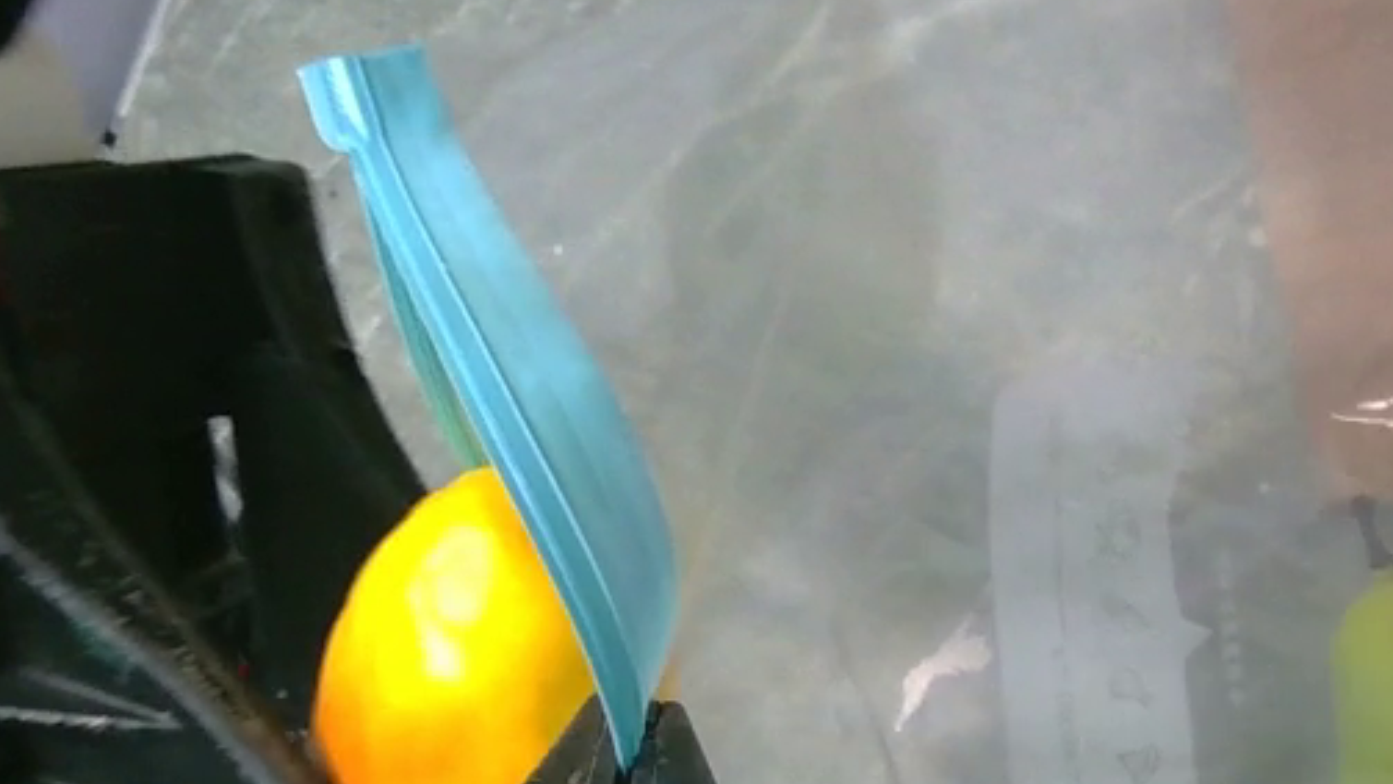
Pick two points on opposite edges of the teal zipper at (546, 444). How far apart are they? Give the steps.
Actual span ≈ 7.4 cm
Edge pixels: (340, 58), (664, 664)
Span in pixels = √((664 − 340)² + (664 − 58)²) = 687 px
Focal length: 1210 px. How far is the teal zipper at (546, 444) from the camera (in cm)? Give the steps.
Distance from the camera = focal length × actual span ÷ span in pixels = 1210 × 7.4 ÷ 687 = 13.0 cm
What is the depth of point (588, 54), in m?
0.416
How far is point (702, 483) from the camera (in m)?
0.377
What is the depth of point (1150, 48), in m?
0.304
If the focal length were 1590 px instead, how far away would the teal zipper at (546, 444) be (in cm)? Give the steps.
Distance from the camera = focal length × actual span ÷ span in pixels = 1590 × 7.4 ÷ 687 = 17.1 cm
